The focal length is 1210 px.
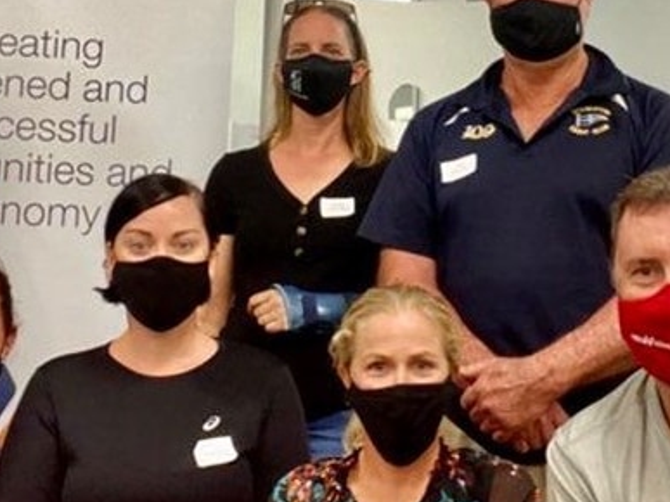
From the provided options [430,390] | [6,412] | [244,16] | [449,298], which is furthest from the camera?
[244,16]

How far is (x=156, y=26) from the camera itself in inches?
136

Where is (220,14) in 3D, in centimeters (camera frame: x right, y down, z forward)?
(-32, -67, 346)

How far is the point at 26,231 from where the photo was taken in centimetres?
334

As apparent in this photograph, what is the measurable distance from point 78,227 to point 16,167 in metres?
0.23

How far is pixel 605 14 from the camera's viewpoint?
10.8 ft

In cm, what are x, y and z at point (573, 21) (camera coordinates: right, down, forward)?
(48, -46, 240)

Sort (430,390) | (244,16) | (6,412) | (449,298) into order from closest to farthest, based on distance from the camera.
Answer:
(430,390)
(449,298)
(6,412)
(244,16)

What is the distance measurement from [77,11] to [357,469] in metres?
1.86

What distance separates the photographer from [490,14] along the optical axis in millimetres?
2491

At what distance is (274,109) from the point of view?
9.74ft

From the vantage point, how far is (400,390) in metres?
2.03

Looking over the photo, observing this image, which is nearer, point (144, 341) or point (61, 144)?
point (144, 341)

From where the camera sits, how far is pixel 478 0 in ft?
11.6

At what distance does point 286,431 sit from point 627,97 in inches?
37.6

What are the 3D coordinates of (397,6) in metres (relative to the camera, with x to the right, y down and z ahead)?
(0.19, -0.73, 3.61)

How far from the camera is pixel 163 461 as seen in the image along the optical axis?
2195 mm

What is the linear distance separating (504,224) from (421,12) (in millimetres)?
1368

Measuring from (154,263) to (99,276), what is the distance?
113cm

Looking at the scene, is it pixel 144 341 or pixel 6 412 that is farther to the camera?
pixel 6 412

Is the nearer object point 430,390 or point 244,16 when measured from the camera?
point 430,390

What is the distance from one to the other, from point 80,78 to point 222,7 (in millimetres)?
443

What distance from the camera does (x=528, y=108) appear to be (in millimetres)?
2470
